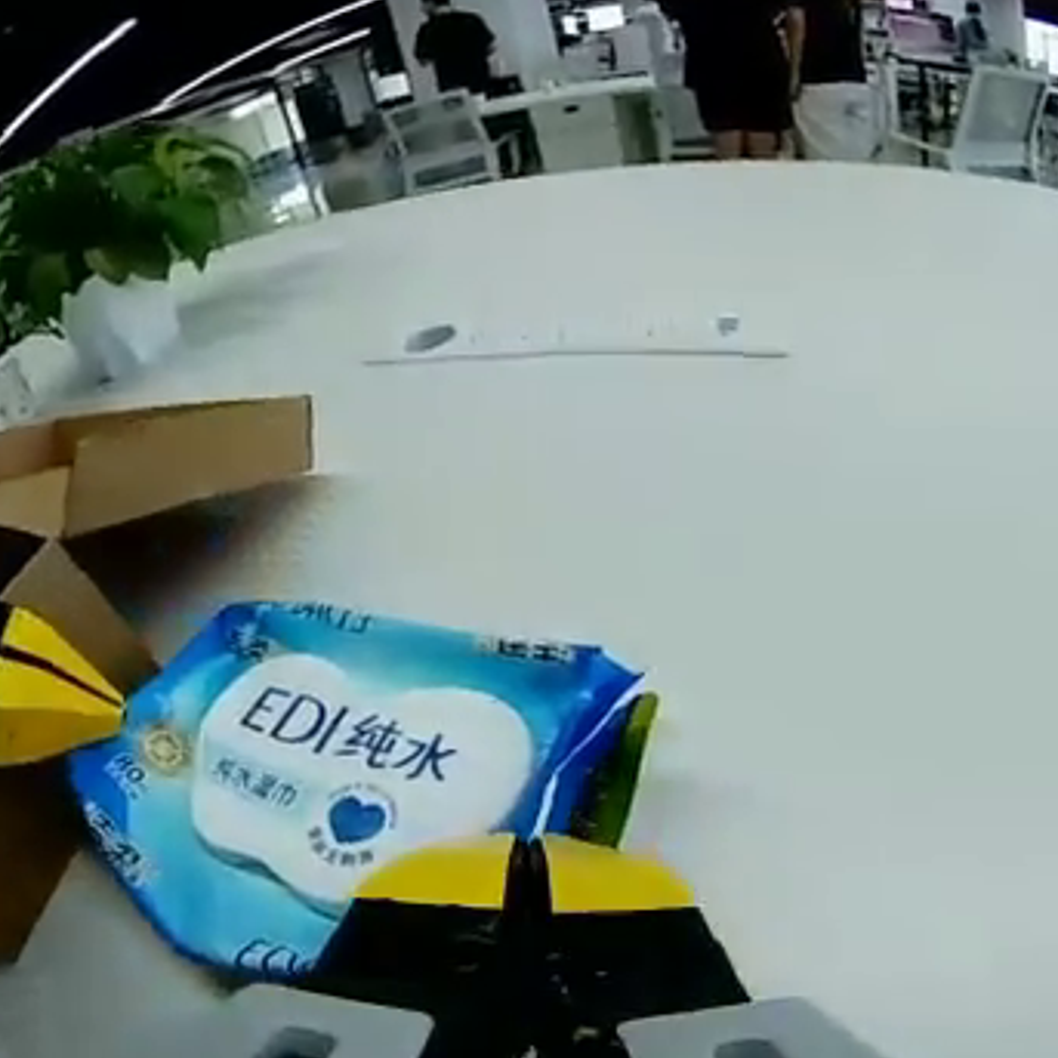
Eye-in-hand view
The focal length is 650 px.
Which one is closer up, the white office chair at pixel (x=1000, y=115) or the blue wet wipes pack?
the blue wet wipes pack
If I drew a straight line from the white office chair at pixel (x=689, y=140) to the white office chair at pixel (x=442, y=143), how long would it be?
120.4 cm
